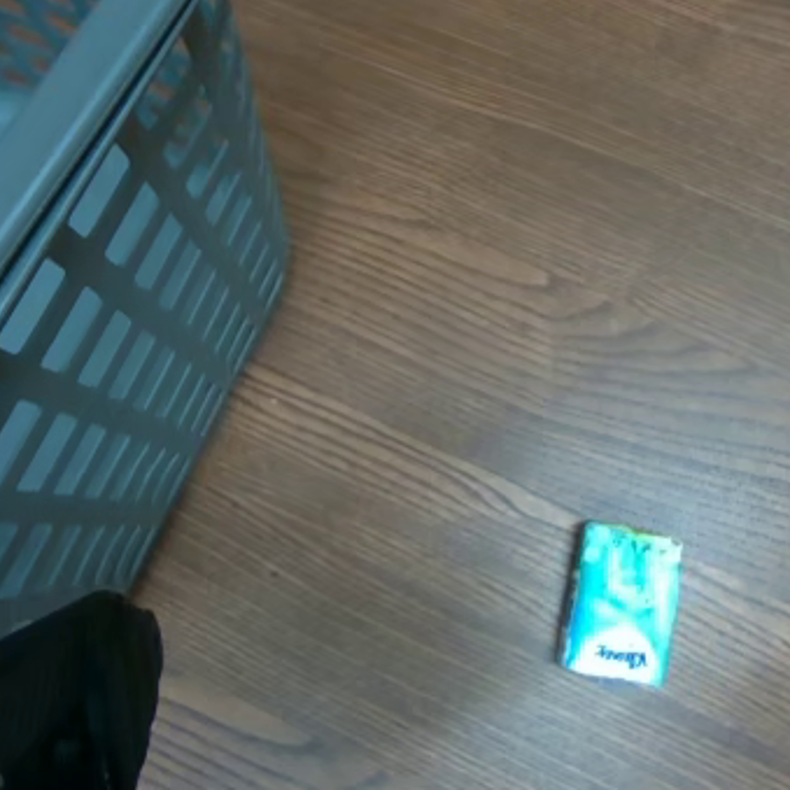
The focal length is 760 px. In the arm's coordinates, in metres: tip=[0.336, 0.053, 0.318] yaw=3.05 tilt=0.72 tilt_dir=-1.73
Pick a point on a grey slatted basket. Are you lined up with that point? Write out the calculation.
Grey slatted basket: pixel (26, 241)
Where the gripper would land if lowered straight down: (464, 590)
Gap right in the picture ≈ -0.100 m
Gap up in the picture ≈ 0.076 m
Picture right, in the arm's axes = (cos(yaw), sin(yaw)) = (cos(3.05), sin(3.05)) = (-0.996, 0.091)
Picture up, in the arm's axes = (-sin(yaw), cos(yaw)) = (-0.091, -0.996)
Move = gap right × picture right + gap up × picture up = -0.100 × (-0.996, 0.091) + 0.076 × (-0.091, -0.996) = (0.093, -0.085) m
New position = tip + move = (0.336, 0.053) + (0.093, -0.085) = (0.429, -0.032) m
Distance to move = √(0.093² + (-0.085)²) = 0.126 m
Lined up (within 0.02 m)? 0.126 ≥ 0.02, so no
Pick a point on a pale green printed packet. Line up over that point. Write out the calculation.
Pale green printed packet: pixel (628, 579)
Where the gripper would land if lowered straight down: (464, 590)
Gap right in the picture ≈ 0.083 m
Gap up in the picture ≈ 0.008 m
Picture right, in the arm's axes = (cos(yaw), sin(yaw)) = (cos(3.05), sin(3.05)) = (-0.996, 0.091)
Picture up, in the arm's axes = (-sin(yaw), cos(yaw)) = (-0.091, -0.996)
Move = gap right × picture right + gap up × picture up = 0.083 × (-0.996, 0.091) + 0.008 × (-0.091, -0.996) = (-0.083, 0.000) m
New position = tip + move = (0.336, 0.053) + (-0.083, 0.000) = (0.253, 0.053) m
Distance to move = √((-0.083)² + 0.000²) = 0.083 m
Already lined up (within 0.02 m)? 0.083 ≥ 0.02, so no
